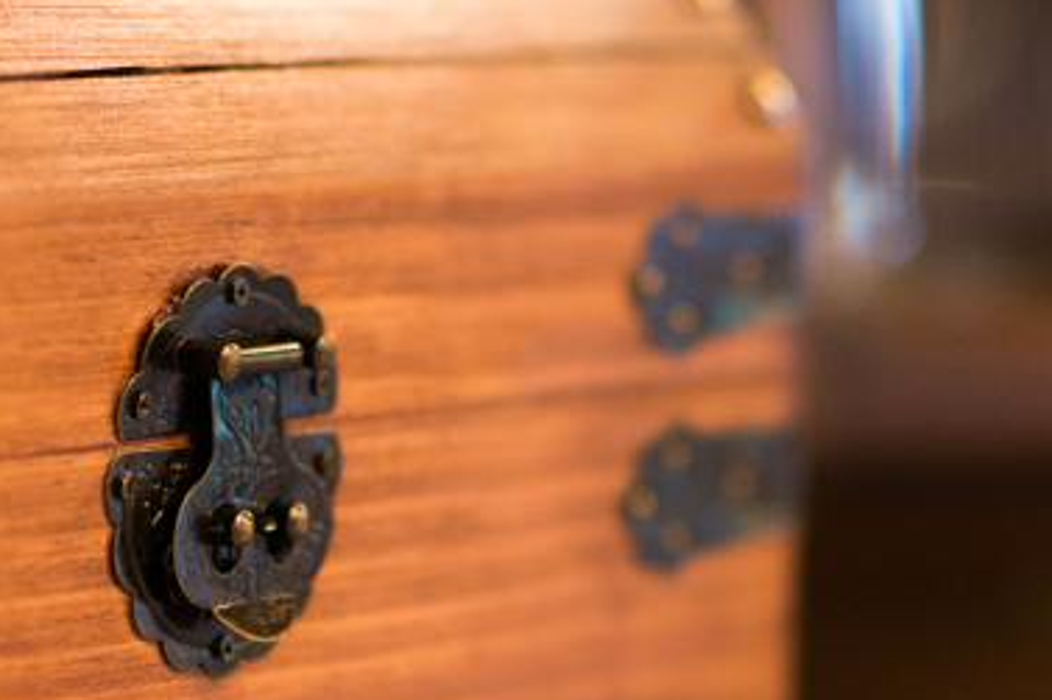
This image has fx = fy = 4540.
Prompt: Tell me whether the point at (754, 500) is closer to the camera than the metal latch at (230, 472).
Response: no

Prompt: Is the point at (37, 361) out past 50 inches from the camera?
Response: no

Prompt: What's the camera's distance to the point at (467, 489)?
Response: about 25 inches

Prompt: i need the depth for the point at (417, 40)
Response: about 24 inches

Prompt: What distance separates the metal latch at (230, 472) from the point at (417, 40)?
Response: about 3 inches

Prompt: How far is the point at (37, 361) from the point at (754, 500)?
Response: about 6 inches

